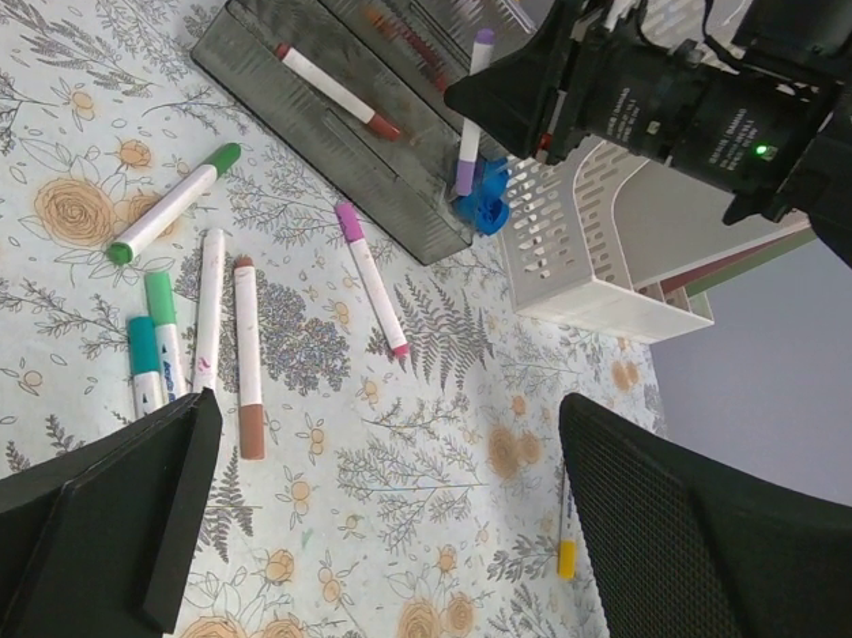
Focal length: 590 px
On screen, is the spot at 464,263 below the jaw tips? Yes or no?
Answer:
no
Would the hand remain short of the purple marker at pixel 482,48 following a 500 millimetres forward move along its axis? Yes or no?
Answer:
no
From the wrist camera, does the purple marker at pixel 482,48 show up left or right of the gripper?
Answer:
right
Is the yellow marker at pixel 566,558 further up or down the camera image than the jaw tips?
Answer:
down
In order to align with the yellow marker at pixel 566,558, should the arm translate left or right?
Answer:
right
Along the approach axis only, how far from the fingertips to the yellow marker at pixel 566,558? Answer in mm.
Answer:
90 millimetres
